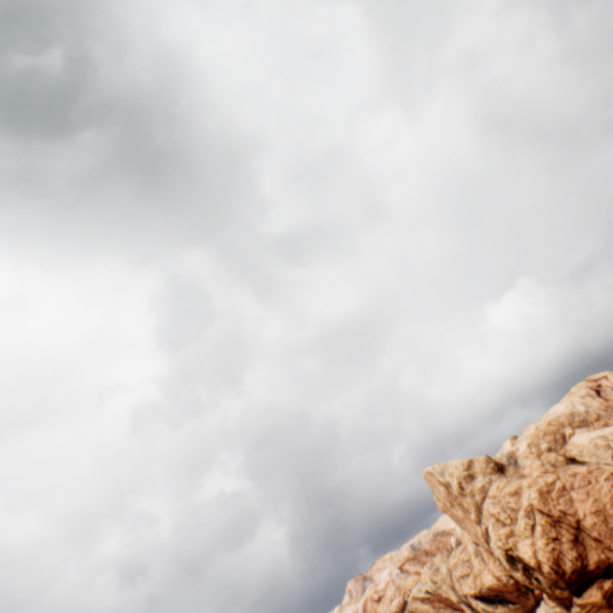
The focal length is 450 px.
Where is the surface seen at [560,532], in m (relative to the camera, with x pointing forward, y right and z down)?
(62.84, 36.31, 30.45)

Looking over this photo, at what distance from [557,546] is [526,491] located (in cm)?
801

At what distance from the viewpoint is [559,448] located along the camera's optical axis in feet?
253

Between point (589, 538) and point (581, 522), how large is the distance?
6.50 ft

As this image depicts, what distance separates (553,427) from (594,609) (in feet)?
83.4

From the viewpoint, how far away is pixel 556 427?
78.5m

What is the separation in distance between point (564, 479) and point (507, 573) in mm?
24504

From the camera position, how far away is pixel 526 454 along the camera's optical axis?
78687mm

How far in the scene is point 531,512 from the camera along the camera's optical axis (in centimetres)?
6649

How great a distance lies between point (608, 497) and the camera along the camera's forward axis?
62168 millimetres

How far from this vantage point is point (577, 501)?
63.4 meters

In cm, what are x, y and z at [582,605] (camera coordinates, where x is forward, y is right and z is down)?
(6200, 3835, 3931)

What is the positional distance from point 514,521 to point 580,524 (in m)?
8.68

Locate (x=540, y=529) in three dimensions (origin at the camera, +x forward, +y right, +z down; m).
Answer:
(63.78, 34.03, 30.42)

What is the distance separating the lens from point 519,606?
80741mm

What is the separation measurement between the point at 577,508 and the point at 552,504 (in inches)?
127

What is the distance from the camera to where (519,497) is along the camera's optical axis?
6884 cm

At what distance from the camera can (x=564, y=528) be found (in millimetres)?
62886
